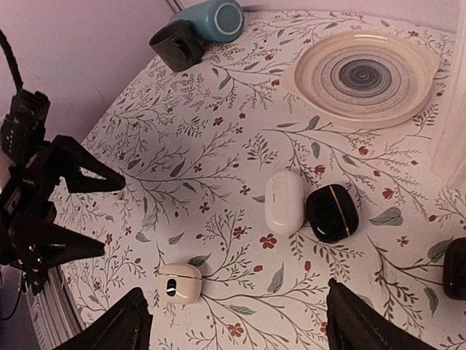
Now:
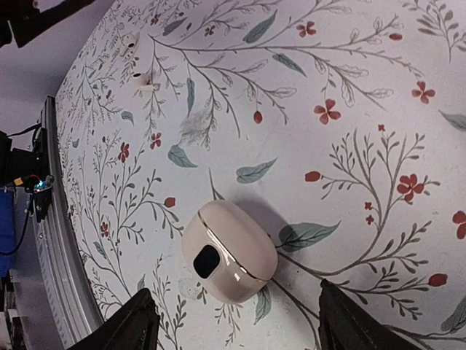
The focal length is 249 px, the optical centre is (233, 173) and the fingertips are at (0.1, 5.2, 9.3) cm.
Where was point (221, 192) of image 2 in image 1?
[162, 250]
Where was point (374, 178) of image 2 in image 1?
[223, 231]
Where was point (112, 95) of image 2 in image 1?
[97, 205]
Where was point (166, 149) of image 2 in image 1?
[134, 234]
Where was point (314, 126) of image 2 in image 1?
[199, 215]
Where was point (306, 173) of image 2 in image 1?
[196, 235]
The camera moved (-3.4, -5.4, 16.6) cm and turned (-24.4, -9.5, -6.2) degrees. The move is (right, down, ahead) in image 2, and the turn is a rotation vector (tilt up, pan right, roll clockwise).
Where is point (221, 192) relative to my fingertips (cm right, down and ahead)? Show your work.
Match in image 1: (162, 250)
Lens distortion: too large to triangulate
Estimated depth: about 15.0 cm
Right of the camera = (x - centre x) * depth / focal length = (221 - 233) * 15.0 / 249 = -0.7 cm
Down from the camera = (y - centre y) * depth / focal length = (192 - 173) * 15.0 / 249 = 1.1 cm
From the fingertips = (right, down, depth) - fingertips = (-0.7, 1.1, 15.0) - (0.1, 5.2, 9.3) = (-0.8, -4.1, 5.7) cm
Between the fingers? no
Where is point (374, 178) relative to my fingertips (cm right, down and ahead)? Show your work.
Match in image 1: (223, 231)
Lens distortion: too large to triangulate
Estimated depth: about 10.6 cm
Right of the camera: about 6.7 cm
Down from the camera: about 0.2 cm
From the fingertips = (right, down, depth) - fingertips = (6.7, 0.2, 10.6) - (0.1, 5.2, 9.3) = (6.6, -5.0, 1.3) cm
Between the fingers? no
